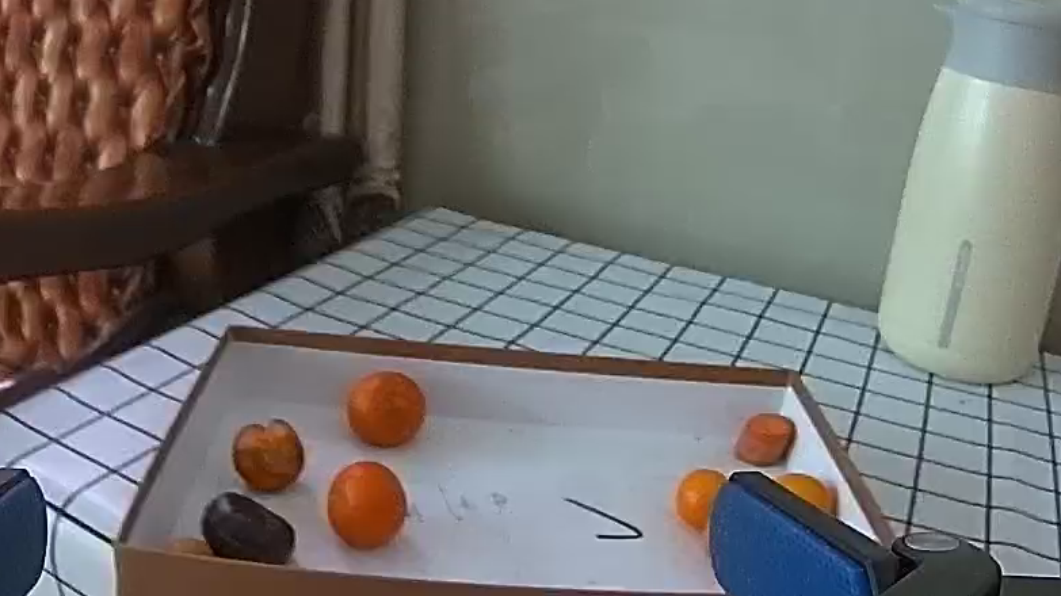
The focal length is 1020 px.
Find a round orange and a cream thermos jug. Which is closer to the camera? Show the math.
Round orange: at (363, 507), depth ≈ 44.8 cm
Cream thermos jug: at (980, 232), depth ≈ 61.5 cm
Compare the depths: 44.8 < 61.5
Closer: round orange
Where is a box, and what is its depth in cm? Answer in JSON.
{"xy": [544, 550], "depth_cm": 46.1}
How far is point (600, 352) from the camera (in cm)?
68.4
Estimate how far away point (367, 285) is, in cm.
77.8
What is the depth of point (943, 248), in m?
0.635
